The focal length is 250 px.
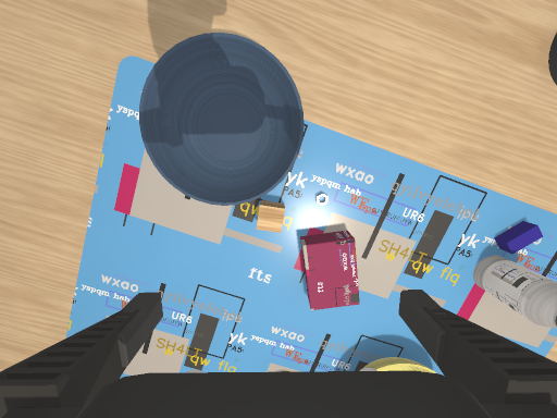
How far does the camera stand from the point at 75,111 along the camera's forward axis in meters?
0.282

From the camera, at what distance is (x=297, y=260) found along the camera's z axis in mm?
323

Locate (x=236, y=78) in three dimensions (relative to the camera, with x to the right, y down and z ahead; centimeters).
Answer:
(-4.4, -13.7, 26.5)

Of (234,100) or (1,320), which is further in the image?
(1,320)

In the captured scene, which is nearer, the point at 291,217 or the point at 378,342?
the point at 291,217

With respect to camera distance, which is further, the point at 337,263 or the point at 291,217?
the point at 291,217

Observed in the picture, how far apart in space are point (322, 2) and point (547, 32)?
241 millimetres

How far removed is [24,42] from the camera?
0.873 ft

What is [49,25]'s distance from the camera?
263 millimetres

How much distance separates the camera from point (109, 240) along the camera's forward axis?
12.39 inches

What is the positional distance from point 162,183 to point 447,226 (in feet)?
1.157

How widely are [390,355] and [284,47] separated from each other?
41.7 centimetres

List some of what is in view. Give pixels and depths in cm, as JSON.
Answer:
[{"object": "bottle", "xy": [519, 289], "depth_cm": 26.8}, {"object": "nut", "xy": [324, 201], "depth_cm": 30.0}, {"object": "bowl", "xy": [221, 119], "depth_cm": 28.0}, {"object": "cube", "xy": [271, 216], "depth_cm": 28.0}, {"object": "box", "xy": [331, 270], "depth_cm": 29.1}, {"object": "block", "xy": [518, 236], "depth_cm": 29.8}]

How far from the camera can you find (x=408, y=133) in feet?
0.949

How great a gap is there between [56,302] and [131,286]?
0.105m

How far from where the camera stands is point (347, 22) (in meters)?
0.264

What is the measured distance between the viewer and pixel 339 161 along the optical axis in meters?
0.295

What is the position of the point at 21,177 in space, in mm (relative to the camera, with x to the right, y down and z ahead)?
(-304, -37, 298)
